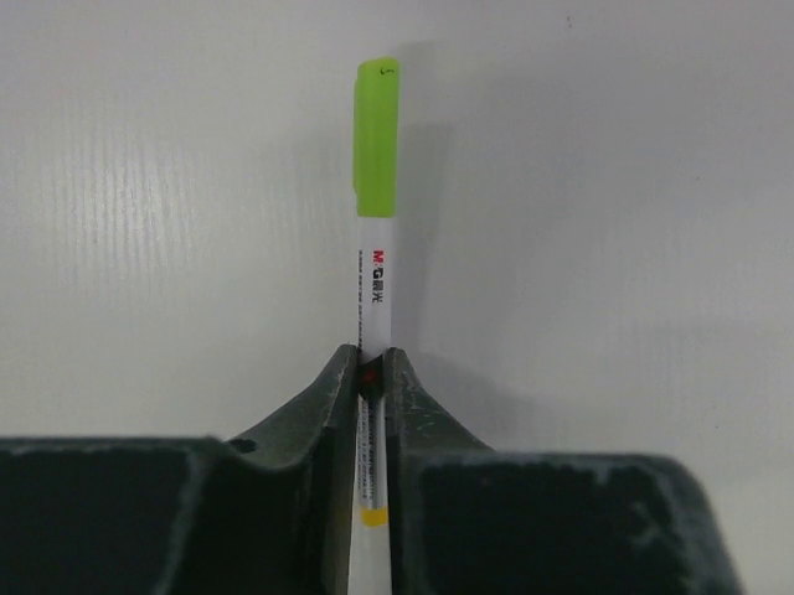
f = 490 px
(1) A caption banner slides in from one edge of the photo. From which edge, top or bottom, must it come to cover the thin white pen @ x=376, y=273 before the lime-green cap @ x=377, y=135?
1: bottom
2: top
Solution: 1: bottom
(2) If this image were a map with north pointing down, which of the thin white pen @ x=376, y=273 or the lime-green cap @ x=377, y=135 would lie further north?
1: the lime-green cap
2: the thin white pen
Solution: 2: the thin white pen
